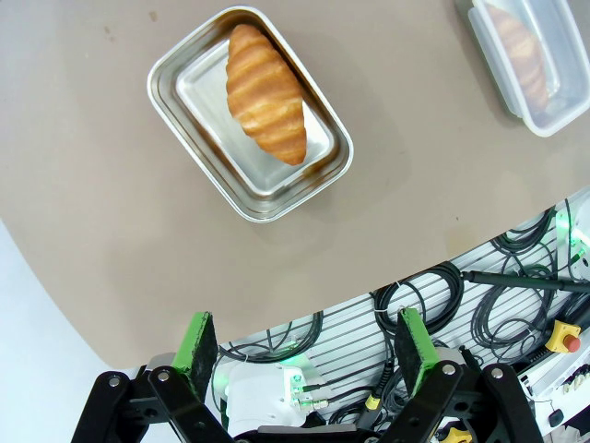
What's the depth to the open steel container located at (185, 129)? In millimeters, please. 321 millimeters.
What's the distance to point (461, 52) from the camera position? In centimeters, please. 29.9 centimeters.
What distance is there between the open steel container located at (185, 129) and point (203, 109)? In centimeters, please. 2.8 centimeters.
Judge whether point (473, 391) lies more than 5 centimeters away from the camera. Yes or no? Yes.
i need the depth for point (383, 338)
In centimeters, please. 62.8 centimeters.
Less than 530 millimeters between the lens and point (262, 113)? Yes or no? Yes.
